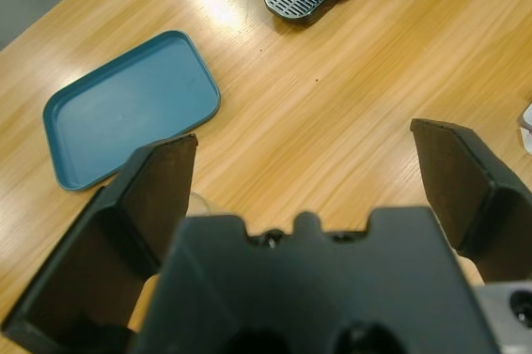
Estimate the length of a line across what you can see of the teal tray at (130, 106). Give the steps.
True span ≈ 24.4 cm
Edges: (50, 152), (204, 65)
Span in the image = √((204 − 50)² + (152 − 65)²) = 177 px
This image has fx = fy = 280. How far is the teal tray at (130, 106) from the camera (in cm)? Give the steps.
Depth = focal length × true span / span in the image = 280 × 24.4 / 177 = 38.6 cm
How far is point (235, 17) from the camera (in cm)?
42.8
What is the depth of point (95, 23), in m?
0.461
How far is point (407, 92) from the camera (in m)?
0.352
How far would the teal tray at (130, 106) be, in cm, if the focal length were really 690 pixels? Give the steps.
Depth = focal length × true span / span in the image = 690 × 24.4 / 177 = 95.1 cm
